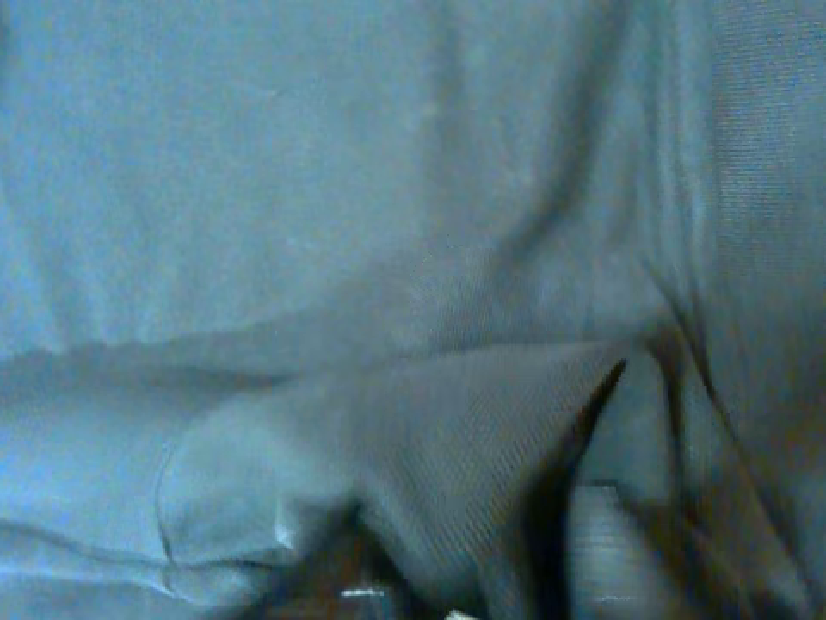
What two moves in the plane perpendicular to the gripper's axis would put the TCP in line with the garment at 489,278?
0 millimetres right, 18 millimetres up
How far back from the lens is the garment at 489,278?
~144 millimetres
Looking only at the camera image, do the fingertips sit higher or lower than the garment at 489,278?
lower
